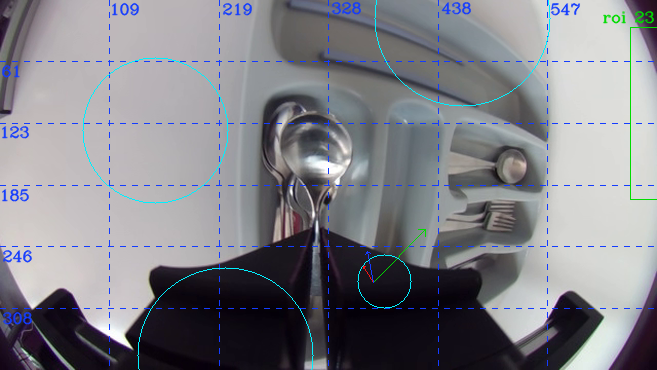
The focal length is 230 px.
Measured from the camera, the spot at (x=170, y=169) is 124 mm away.
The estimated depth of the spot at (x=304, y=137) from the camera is 107 mm.
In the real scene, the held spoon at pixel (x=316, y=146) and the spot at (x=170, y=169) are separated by 93 mm, point to point.
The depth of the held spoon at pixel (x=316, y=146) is 107 mm.
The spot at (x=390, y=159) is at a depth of 159 mm.
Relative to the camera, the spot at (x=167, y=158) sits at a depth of 123 mm.
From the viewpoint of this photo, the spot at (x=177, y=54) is 113 mm away.
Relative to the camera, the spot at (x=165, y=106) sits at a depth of 117 mm.
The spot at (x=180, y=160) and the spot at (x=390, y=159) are 140 mm apart.
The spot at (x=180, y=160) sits 126 mm from the camera.
